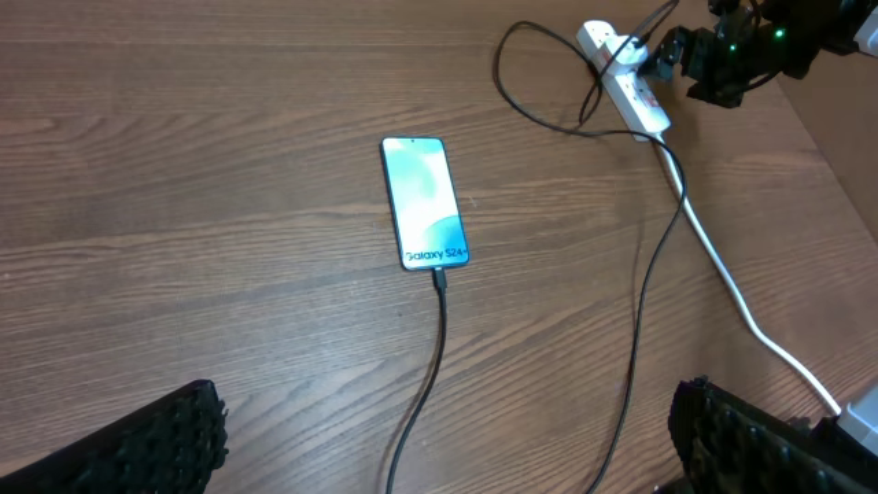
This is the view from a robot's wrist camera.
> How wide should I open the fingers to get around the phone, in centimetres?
7.5 centimeters
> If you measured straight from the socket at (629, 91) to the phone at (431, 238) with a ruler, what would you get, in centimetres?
40.6 centimeters
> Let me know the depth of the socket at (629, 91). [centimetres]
65.7 centimeters
